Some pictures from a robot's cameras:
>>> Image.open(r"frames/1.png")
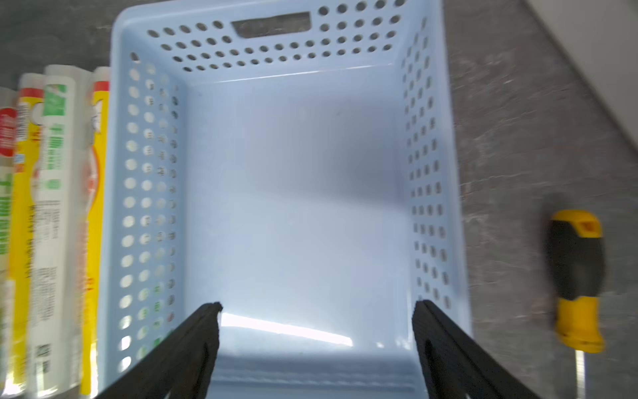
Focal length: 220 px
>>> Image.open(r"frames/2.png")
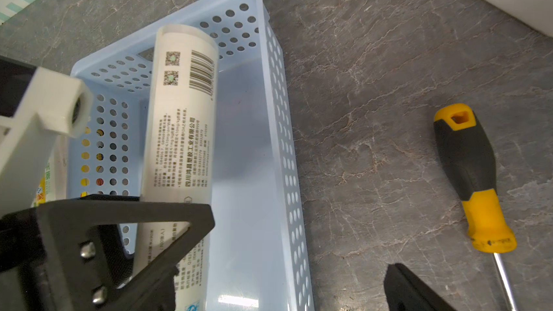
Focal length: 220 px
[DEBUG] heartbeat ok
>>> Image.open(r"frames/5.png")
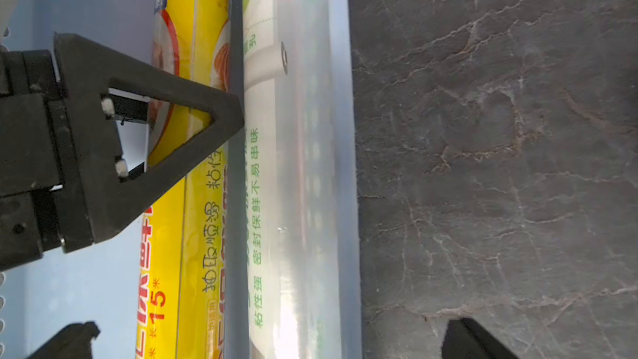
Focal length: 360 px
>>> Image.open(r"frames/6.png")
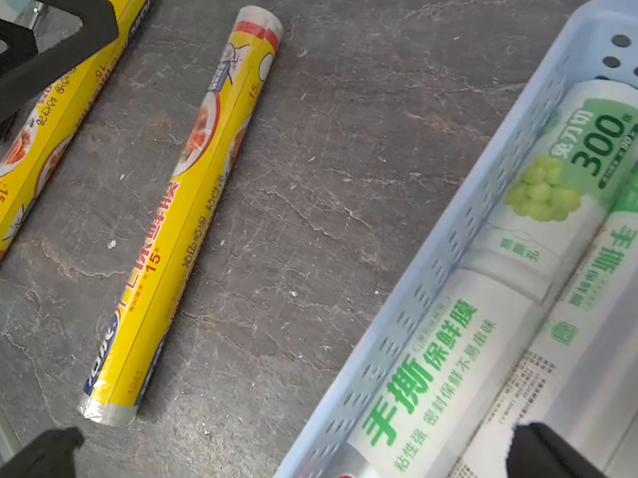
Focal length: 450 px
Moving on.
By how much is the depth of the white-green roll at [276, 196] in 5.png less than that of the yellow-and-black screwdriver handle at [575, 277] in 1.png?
2.8 cm
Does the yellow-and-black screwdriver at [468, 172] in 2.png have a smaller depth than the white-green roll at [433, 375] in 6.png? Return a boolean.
True
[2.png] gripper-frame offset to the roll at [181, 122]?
Left: 6.9 cm, then up: 4.1 cm, then forward: 8.4 cm
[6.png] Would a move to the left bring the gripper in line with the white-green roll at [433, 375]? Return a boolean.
False
